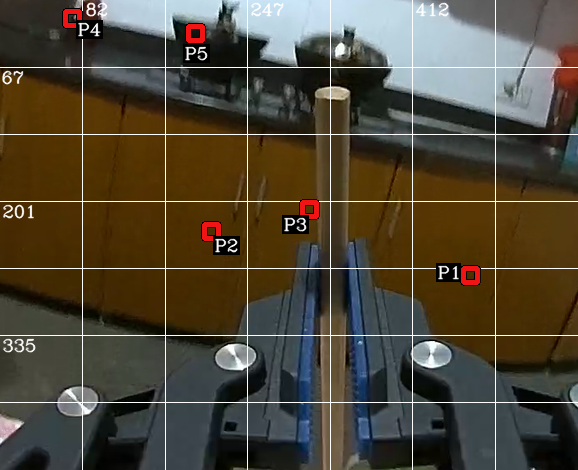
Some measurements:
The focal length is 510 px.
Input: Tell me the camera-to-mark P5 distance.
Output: 1.39 m
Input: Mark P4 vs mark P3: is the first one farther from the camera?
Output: Yep
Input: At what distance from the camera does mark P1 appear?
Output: 1.53 m
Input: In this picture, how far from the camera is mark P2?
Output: 1.41 m
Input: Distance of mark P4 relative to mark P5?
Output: 0.60 m
